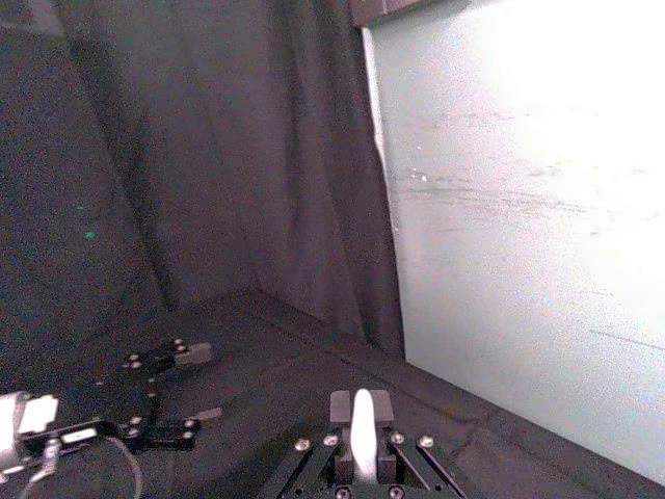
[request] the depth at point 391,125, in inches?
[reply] 32.6 inches
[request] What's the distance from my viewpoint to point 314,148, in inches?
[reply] 33.0 inches
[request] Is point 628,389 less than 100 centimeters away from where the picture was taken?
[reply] yes
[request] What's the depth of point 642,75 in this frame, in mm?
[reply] 497 millimeters
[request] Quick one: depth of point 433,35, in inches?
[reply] 27.3 inches
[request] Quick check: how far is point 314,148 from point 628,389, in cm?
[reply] 68.3 centimeters
